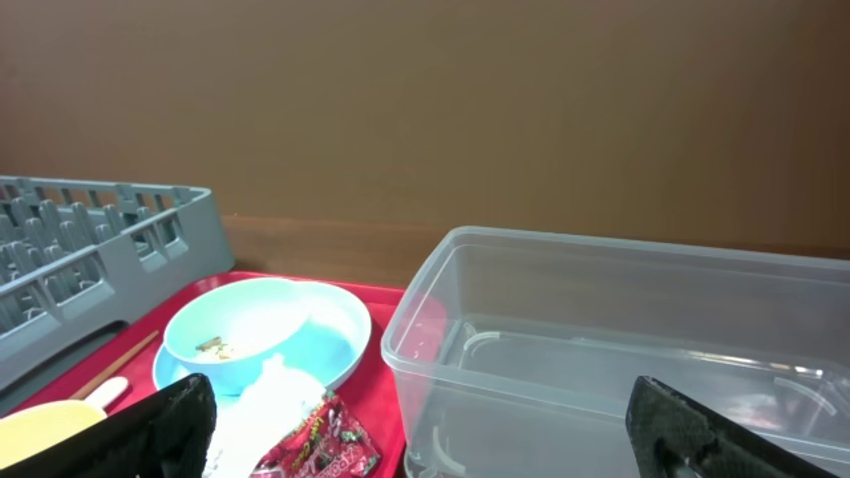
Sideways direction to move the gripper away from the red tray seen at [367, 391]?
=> right
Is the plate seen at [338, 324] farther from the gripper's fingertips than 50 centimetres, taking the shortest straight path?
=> No
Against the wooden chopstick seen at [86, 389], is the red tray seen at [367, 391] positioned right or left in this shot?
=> right
